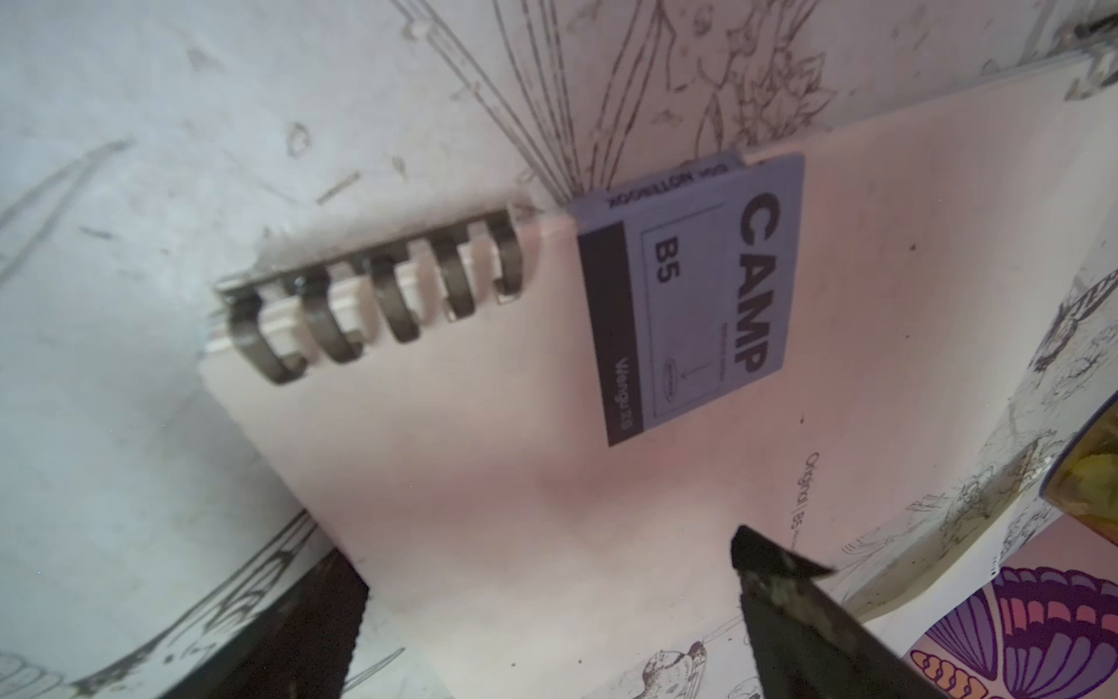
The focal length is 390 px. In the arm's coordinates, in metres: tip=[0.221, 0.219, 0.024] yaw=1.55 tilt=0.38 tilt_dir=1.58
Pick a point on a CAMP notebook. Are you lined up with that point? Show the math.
CAMP notebook: at (544, 454)
Spot straight below the gripper: (536, 530)
Gap right in the image ≈ 0.002 m
Gap up in the image ≈ 0.024 m
Image right, in the arm's axes = (cos(yaw), sin(yaw)) = (cos(1.55), sin(1.55)) = (0.021, 1.000)
Image up, in the arm's axes = (-sin(yaw), cos(yaw)) = (-1.000, 0.021)
Move = gap right × image right + gap up × image up = 0.002 × (0.021, 1.000) + 0.024 × (-1.000, 0.021) = (-0.024, 0.003) m
New position = tip + move = (0.221, 0.219) + (-0.024, 0.003) = (0.197, 0.222) m
Distance to move = √((-0.024)² + 0.003²) = 0.024 m
Lined up (within 0.02 m)? 0.024 ≥ 0.02, so no
